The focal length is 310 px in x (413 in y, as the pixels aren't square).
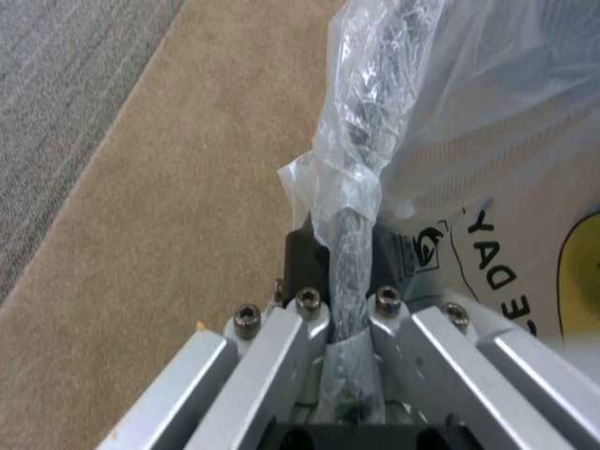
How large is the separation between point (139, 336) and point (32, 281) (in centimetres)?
14.6

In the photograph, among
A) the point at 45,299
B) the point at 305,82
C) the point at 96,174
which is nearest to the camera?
the point at 45,299

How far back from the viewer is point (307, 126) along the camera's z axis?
1.865 ft

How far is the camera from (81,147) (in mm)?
475

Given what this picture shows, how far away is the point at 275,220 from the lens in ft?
1.579

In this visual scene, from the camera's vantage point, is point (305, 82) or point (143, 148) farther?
point (305, 82)

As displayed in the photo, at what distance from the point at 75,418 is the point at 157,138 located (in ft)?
1.034

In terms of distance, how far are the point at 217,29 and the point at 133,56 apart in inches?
6.61

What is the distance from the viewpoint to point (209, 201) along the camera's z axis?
474 mm

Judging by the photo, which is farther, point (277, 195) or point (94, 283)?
point (277, 195)

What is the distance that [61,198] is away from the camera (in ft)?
1.439

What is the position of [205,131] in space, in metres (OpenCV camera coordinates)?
(-0.164, -0.122, 0.522)

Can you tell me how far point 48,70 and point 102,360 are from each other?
40.3 cm

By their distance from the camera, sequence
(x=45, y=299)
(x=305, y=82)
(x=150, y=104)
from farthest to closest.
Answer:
1. (x=305, y=82)
2. (x=150, y=104)
3. (x=45, y=299)

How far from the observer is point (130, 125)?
0.499 m

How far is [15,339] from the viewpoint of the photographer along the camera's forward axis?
1.173 feet

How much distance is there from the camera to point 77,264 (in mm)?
403

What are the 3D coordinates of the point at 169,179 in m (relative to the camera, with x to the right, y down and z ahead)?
(-0.206, -0.056, 0.476)

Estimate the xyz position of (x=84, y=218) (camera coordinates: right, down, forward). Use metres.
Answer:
(-0.306, -0.009, 0.427)

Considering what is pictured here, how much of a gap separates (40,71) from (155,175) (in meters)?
0.260

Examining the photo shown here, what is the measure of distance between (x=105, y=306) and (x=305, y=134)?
1.215 feet

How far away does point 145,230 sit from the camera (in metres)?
0.438

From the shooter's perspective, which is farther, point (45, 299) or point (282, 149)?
point (282, 149)
